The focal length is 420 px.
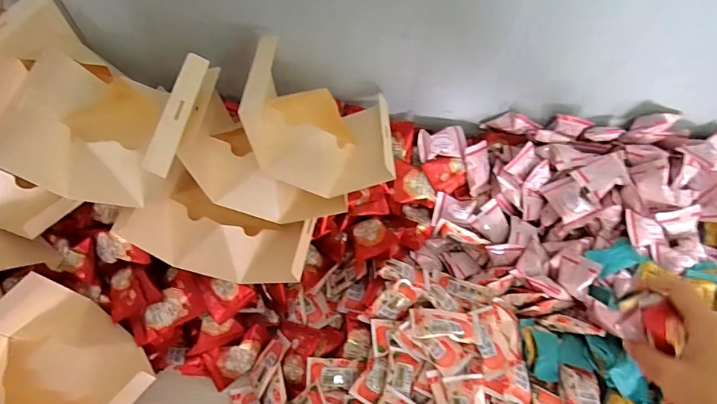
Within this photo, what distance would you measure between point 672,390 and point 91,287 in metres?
0.557

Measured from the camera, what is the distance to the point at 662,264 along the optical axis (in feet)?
1.573

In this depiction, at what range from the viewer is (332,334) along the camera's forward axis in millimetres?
507

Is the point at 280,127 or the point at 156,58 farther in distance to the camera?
the point at 156,58

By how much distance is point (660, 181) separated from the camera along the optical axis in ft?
1.591

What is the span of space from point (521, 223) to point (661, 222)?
0.154 m

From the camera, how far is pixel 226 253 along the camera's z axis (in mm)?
445

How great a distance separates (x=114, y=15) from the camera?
0.458 meters

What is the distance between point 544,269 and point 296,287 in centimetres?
29.5

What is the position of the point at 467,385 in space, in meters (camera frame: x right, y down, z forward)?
(0.110, 0.183, 0.421)

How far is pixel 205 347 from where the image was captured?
0.477m

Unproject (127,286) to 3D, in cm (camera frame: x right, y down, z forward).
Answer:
(-25.6, 9.3, 46.5)

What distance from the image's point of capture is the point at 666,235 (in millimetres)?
488

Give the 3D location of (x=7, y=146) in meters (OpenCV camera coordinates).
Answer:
(-0.290, -0.046, 0.348)

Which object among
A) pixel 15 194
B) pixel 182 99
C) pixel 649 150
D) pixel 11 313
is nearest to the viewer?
pixel 182 99

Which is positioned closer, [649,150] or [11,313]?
[11,313]

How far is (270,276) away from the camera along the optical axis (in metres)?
0.471

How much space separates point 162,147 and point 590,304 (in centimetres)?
46.2

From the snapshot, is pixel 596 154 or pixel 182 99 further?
pixel 596 154

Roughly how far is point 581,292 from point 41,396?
22.50 inches

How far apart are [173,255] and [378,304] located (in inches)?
8.92

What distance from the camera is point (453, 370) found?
435 millimetres

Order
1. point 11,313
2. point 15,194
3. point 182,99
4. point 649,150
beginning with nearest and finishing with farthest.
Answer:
point 182,99 → point 11,313 → point 15,194 → point 649,150
